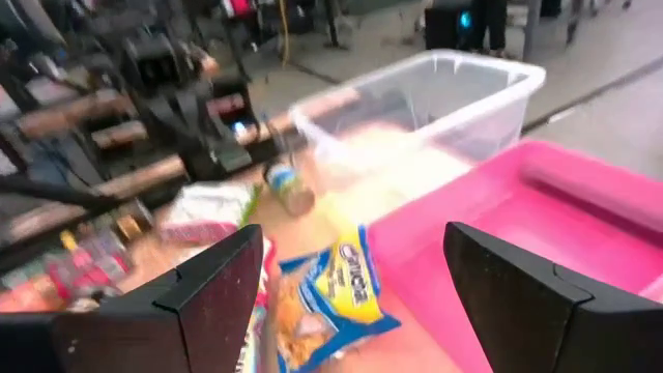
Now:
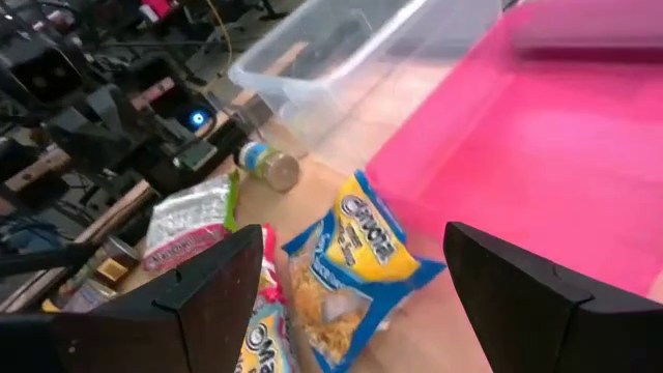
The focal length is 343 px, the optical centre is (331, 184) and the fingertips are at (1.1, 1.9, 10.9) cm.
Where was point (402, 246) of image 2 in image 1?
[374, 298]
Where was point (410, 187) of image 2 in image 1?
[397, 254]
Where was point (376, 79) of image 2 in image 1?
[405, 154]
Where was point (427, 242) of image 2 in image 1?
[394, 302]
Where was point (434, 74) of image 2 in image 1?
[455, 165]
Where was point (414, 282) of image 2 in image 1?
[374, 329]
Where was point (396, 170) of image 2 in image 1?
[390, 237]
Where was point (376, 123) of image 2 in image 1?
[392, 190]
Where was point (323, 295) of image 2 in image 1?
[301, 313]
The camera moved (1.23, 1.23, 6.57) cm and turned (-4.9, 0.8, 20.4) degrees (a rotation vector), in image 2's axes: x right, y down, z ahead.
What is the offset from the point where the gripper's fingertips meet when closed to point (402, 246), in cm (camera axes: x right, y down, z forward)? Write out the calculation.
Same point in image 1: (374, 298)
Lens distortion: small
With the camera's turn undone = (374, 298) rotated by (4.9, -0.8, -20.4) degrees = (399, 246)
Shift in x = 399 − 402 = -3 px, too small to triangulate
Estimated depth ≈ 22.4 cm
Right of the camera = (x − centre x) × depth ÷ focal length = (402 − 331) × 22.4 ÷ 343 = 4.6 cm
Down from the camera = (y − centre y) × depth ÷ focal length = (246 − 184) × 22.4 ÷ 343 = 4.0 cm
Offset = (right, down, depth) − fingertips = (4.6, 4.0, 22.4) − (1.1, 1.9, 10.9) = (3.5, 2.1, 11.5) cm
Is that point where the fingertips would close? no
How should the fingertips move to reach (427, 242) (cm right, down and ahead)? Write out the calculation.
Same point in image 1: (394, 302)
Lens distortion: small
With the camera's turn undone = (394, 302) rotated by (4.9, -0.8, -20.4) degrees = (419, 243)
Shift in x = 419 − 427 = -8 px, too small to triangulate
Estimated depth ≈ 28.5 cm
Right of the camera = (x − centre x) × depth ÷ focal length = (427 − 331) × 28.5 ÷ 343 = 8.0 cm
Down from the camera = (y − centre y) × depth ÷ focal length = (242 − 184) × 28.5 ÷ 343 = 4.8 cm
Offset = (right, down, depth) − fingertips = (8.0, 4.8, 28.5) − (1.1, 1.9, 10.9) = (6.9, 2.9, 17.6) cm
Is that point where the fingertips would close? no
